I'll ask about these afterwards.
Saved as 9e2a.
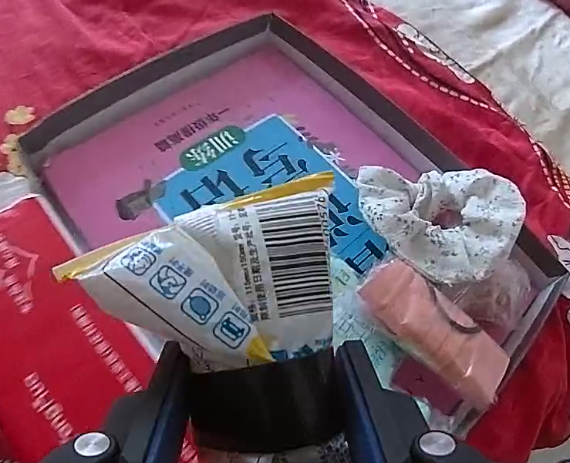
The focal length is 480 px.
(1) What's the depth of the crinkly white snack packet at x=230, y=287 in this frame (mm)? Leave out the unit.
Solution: 97
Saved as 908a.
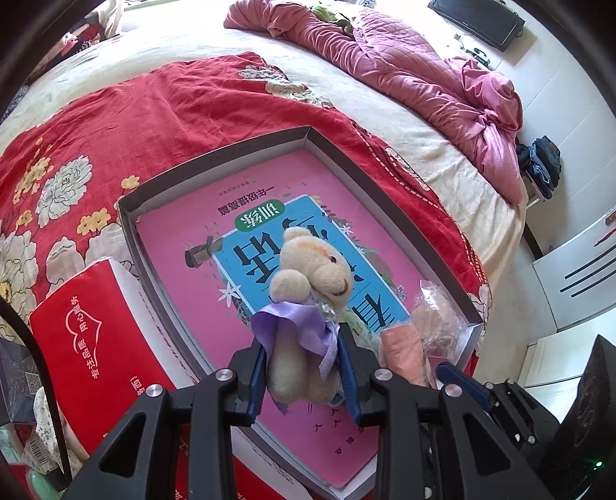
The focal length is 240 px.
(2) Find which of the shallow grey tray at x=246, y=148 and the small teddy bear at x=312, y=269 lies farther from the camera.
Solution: shallow grey tray
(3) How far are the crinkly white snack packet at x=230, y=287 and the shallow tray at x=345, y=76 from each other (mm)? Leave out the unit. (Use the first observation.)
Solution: 280
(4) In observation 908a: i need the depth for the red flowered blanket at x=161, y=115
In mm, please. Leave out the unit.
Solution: 235
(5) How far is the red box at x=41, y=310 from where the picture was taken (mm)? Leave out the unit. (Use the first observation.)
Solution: 168
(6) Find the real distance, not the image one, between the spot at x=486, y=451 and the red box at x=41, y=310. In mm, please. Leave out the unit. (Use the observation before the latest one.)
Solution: 252
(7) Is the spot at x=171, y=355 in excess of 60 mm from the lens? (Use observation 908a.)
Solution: yes
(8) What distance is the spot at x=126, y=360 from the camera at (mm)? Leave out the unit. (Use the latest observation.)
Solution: 74
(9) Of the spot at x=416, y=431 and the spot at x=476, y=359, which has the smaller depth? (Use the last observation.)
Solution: spot at x=416, y=431
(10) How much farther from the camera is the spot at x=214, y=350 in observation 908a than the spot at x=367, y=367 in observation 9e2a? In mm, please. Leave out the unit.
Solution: 52
